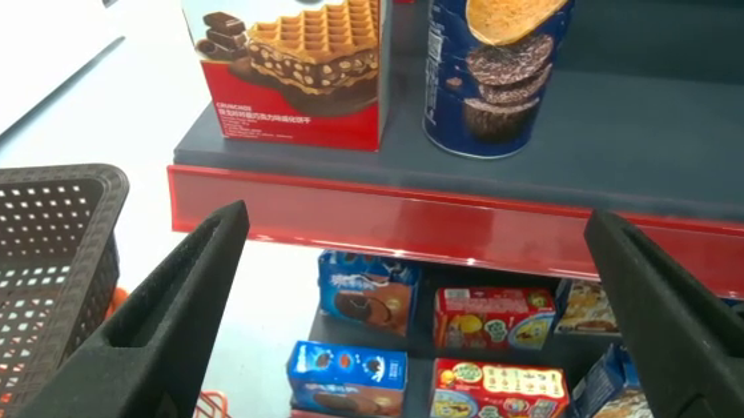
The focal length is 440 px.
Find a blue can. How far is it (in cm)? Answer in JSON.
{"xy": [495, 39], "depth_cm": 19.5}
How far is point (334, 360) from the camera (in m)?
0.485
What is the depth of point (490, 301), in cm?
54.3
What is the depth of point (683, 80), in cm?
31.1
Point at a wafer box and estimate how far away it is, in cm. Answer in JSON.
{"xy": [292, 53], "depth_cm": 20.8}
